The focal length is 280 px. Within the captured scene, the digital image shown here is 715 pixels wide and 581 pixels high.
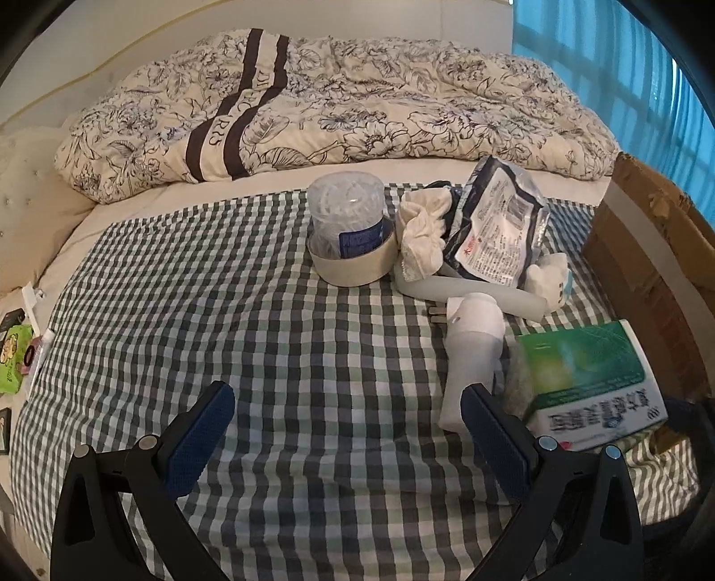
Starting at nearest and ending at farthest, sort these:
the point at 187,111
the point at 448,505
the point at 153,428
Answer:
the point at 448,505, the point at 153,428, the point at 187,111

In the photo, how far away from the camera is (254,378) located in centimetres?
19.5

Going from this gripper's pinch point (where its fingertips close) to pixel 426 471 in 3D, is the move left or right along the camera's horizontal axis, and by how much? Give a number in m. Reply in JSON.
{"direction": "right", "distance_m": 0.048}

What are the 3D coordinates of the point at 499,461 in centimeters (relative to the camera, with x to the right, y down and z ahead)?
(5.0, 5.0, 6.9)

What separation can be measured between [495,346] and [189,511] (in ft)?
0.802

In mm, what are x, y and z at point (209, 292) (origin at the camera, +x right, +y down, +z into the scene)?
(-139, -14, 255)

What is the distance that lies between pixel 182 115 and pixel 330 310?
0.699 metres

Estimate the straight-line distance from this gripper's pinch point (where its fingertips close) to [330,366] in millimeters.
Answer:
68

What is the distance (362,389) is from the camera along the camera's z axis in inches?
7.31

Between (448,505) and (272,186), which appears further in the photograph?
(272,186)

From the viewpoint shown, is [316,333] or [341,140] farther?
[341,140]

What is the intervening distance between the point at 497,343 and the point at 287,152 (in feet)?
1.366

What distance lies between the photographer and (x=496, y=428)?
76mm

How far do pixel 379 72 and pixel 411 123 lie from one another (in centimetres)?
32.9

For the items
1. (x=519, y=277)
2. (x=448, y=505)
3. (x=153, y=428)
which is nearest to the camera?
(x=448, y=505)

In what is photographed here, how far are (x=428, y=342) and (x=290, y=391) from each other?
110mm

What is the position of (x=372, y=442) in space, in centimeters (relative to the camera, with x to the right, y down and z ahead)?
(1.7, 9.0, 16.7)

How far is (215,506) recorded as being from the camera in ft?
0.436

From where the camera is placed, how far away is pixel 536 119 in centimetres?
38.4

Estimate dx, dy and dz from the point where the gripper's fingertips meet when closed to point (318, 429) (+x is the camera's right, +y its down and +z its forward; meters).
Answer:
(-0.019, 0.049, 0.044)

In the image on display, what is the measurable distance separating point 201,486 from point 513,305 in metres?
0.273

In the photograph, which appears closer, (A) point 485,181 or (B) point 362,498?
(B) point 362,498

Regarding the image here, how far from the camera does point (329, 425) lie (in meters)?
0.175

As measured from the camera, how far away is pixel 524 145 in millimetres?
364

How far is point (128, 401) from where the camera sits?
0.598 ft

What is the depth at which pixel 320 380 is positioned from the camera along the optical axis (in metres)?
0.192

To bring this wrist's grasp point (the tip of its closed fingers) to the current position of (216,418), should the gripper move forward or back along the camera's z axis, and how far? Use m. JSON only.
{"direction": "back", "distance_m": 0.043}
